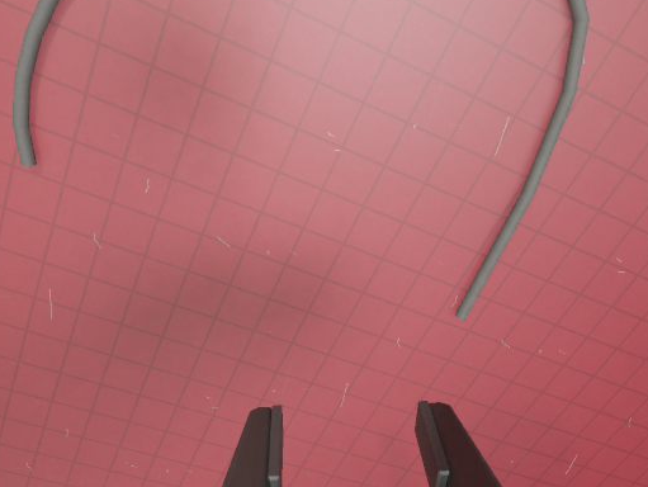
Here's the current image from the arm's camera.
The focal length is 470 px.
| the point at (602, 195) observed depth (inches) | 8.4 |
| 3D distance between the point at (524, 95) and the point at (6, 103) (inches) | 8.0 |
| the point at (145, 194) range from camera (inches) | 7.8 |
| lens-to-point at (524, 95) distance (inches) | 7.5 |
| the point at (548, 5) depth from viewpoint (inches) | 6.9 |
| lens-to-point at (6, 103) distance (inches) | 7.0 |
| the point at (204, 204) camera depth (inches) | 8.0 |
